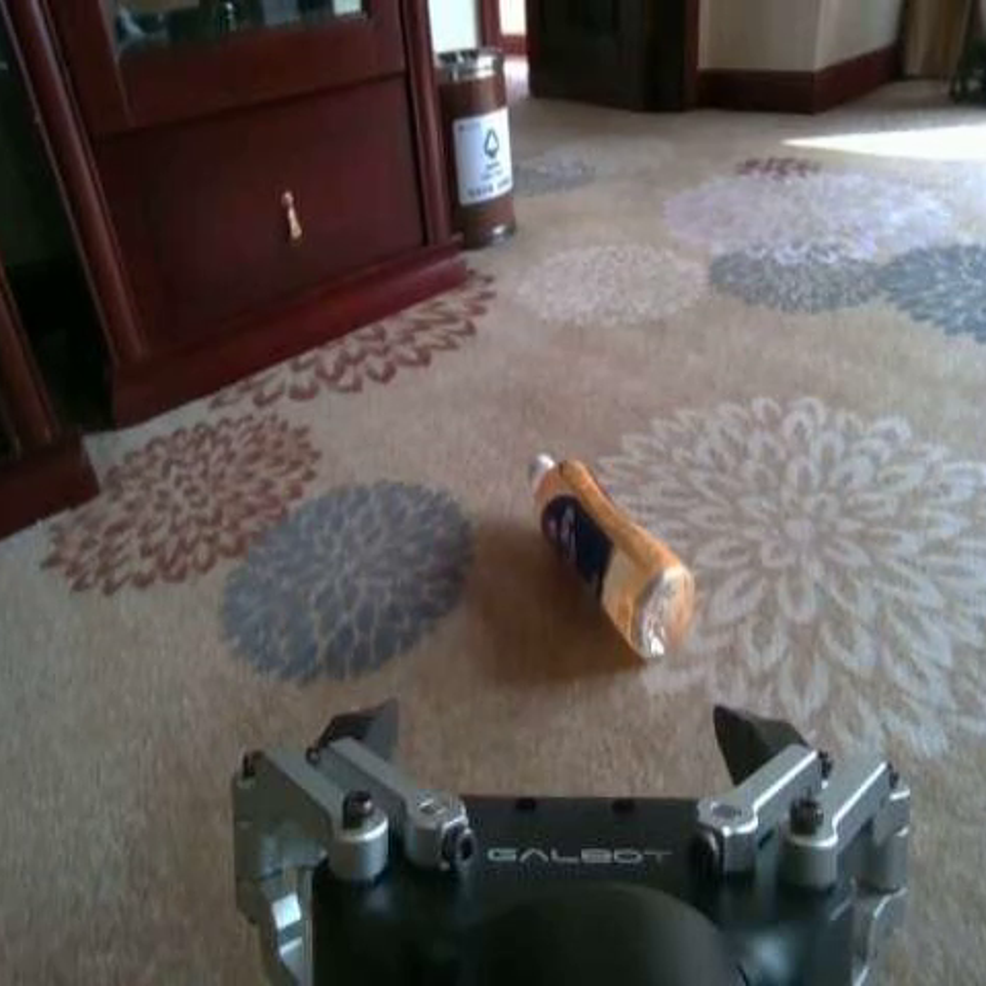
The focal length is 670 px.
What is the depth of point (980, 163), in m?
1.467
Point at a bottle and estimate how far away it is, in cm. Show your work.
Position in the image: (609, 555)
Edge pixels: (542, 454), (682, 640)
Apparent size = √((682 - 542)² + (640 - 454)²) = 233 px
Actual size ≈ 20.4 cm
Depth = focal length × actual size / apparent size = 670 × 20.4 / 233 = 58.7 cm
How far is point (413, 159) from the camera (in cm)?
110.3
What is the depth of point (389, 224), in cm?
110.5
